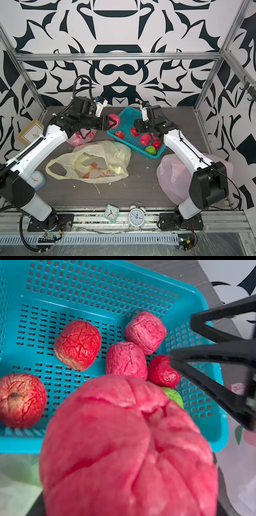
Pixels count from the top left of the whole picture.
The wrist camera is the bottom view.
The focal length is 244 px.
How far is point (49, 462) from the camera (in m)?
0.078
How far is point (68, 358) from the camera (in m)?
0.352
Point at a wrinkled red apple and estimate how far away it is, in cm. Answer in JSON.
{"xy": [128, 483], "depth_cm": 6.6}
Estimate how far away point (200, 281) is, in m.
0.643
